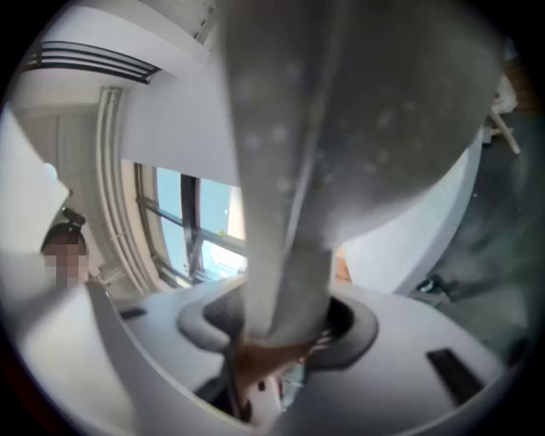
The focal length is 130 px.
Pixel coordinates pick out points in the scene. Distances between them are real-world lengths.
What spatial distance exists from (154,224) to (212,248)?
238.2 centimetres

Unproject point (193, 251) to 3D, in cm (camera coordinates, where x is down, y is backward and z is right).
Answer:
(66.7, -211.5, -149.5)

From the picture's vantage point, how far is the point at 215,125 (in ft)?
3.209

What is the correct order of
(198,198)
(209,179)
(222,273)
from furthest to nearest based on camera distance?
(222,273), (198,198), (209,179)

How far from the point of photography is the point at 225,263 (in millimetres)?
2122

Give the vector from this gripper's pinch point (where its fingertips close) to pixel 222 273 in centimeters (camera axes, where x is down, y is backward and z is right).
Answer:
(106.6, -215.0, -98.7)

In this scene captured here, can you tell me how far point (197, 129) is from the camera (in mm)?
1030

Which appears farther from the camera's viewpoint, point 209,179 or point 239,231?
point 239,231

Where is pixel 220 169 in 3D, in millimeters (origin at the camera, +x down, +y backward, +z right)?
(-436, -1108, -496)

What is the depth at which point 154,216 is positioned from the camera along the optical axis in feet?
8.580

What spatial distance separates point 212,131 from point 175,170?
692 mm

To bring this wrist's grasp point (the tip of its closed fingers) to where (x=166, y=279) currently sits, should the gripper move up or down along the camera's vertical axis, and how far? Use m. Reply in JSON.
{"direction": "down", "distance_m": 2.351}

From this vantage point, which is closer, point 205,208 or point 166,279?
point 205,208

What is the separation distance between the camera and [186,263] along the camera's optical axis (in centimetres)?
236.5

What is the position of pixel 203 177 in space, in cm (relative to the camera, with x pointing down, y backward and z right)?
(-38.9, -118.2, -72.4)

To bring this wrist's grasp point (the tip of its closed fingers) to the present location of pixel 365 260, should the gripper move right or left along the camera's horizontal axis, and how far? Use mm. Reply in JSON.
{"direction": "right", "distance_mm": 483}

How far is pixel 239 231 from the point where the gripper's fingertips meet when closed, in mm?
1724

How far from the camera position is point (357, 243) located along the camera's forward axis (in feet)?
2.198

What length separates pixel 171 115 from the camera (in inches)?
40.75

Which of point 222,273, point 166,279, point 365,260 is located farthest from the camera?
point 166,279

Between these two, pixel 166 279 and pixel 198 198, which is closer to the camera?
pixel 198 198

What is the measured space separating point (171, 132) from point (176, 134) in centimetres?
11.7

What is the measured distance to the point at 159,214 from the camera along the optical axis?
212.2 centimetres

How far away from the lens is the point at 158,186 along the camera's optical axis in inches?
78.48

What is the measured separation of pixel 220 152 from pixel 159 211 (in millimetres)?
2207

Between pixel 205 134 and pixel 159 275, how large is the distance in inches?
220.33

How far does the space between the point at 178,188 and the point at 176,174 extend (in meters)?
0.227
